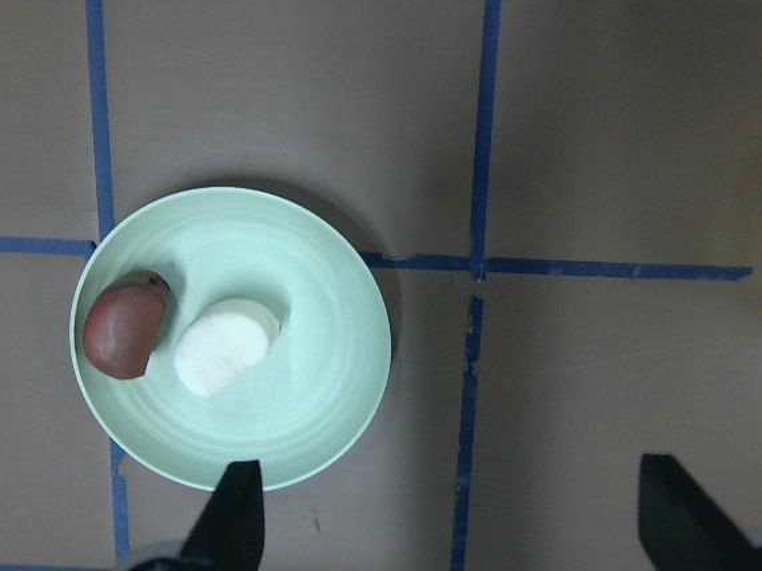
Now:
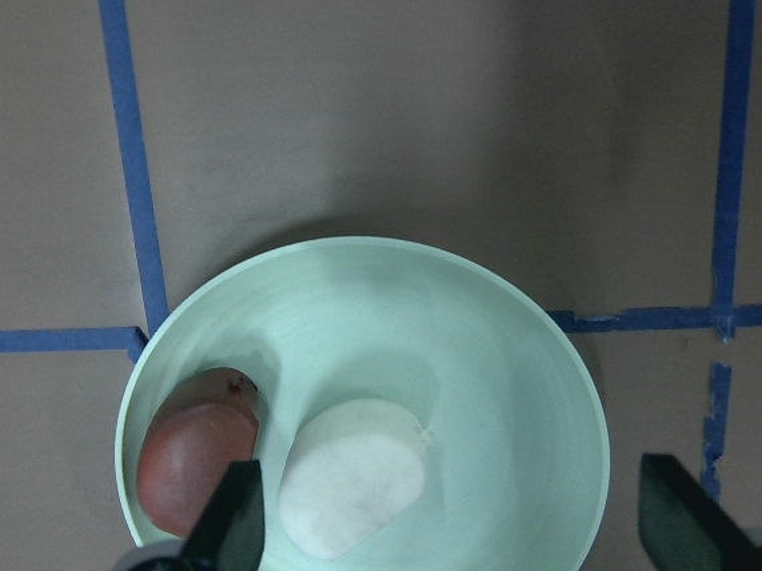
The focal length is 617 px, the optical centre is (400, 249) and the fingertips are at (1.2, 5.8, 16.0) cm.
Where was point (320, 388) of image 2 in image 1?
[212, 291]
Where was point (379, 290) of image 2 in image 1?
[254, 227]
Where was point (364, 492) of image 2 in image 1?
[229, 350]
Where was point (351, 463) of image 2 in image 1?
[221, 330]
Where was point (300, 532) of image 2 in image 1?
[187, 375]
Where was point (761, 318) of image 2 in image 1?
[501, 267]
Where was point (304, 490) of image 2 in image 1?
[190, 346]
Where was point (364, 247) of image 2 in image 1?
[244, 196]
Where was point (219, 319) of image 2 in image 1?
[147, 237]
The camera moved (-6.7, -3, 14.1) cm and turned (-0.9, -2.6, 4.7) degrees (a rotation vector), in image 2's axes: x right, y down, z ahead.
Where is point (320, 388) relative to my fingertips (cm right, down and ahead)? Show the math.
Match in image 1: (212, 291)
Lens distortion: small
With the camera's turn undone = (212, 291) rotated by (0.9, 2.6, -4.7) degrees = (246, 295)
Parallax in y = 295 - 388 = -93 px
Pixels from centre = 295 - 249 = 46 px
Depth = (focal length * move down - pixels from centre * move ahead) / parallax = (617 * (-3) - 46 * 14.1) / (-93) = (-1851 - 648.6) / (-93) = -2499.6 / (-93) = 26.9 cm
Right of the camera = (x - centre x) * depth / focal length = (320 - 400) * 26.9 / 617 = -3.5 cm
Down from the camera = (y - centre y) * depth / focal length = (388 - 249) * 26.9 / 617 = 6.1 cm
From the fingertips = (right, down, depth) - fingertips = (-3.5, 6.1, 26.9) - (1.2, 5.8, 16.0) = (-4.7, 0.3, 10.9) cm
Between the fingers? no
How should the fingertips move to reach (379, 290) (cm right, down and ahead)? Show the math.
Match in image 1: (254, 227)
Lens distortion: small
With the camera's turn undone = (254, 227) rotated by (0.9, 2.6, -4.7) degrees = (281, 228)
Parallax in x = 281 - 379 = -98 px
Pixels from centre = 281 - 400 = -119 px
Depth = (focal length * move right - pixels from centre * move ahead) / parallax = (617 * (-6.7) - (-119) * 14.1) / (-98) = (-4133.9 - (-1677.9)) / (-98) = -2456 / (-98) = 25.1 cm
Right of the camera = (x - centre x) * depth / focal length = (379 - 400) * 25.1 / 617 = -0.9 cm
Down from the camera = (y - centre y) * depth / focal length = (290 - 249) * 25.1 / 617 = 1.7 cm
From the fingertips = (right, down, depth) - fingertips = (-0.9, 1.7, 25.1) - (1.2, 5.8, 16.0) = (-2.1, -4.1, 9.1) cm
Between the fingers? no
